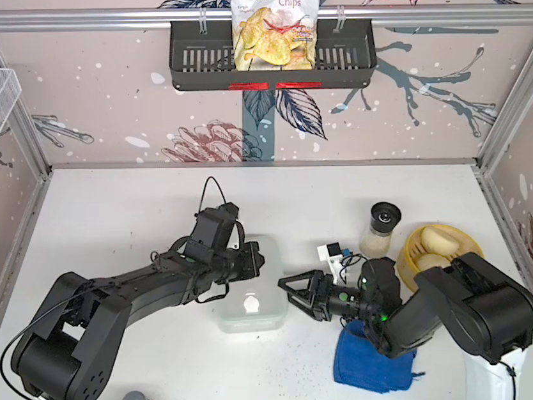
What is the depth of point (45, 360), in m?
0.494
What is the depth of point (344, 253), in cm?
92.9
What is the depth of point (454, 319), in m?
0.574
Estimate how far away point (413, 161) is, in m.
1.275
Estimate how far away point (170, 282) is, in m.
0.637
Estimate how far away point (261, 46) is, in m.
0.882
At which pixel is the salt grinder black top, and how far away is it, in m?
(385, 216), 0.977 m
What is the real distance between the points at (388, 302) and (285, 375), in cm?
24.1
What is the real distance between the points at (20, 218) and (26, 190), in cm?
8.4
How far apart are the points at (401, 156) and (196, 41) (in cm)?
65.9
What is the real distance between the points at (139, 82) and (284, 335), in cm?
66.3
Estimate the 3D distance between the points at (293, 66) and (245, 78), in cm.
10.9
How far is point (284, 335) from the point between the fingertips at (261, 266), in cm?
14.5
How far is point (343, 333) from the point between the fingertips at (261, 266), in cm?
20.8
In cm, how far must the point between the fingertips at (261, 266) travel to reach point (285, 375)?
21.4
